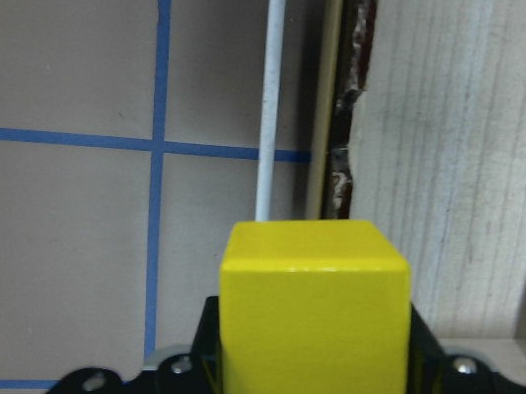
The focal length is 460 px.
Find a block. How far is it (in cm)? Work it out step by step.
Pixel: (316, 291)
Edges: (220, 315), (409, 315)
Span in pixels = 409 − 220 = 189 px
Actual span ≈ 5.0 cm
Depth = focal length × actual span ÷ span in pixels = 460 × 5.0 ÷ 189 = 12.2 cm
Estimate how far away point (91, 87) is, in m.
0.381
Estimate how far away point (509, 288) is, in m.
0.327
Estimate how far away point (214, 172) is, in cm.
41.5
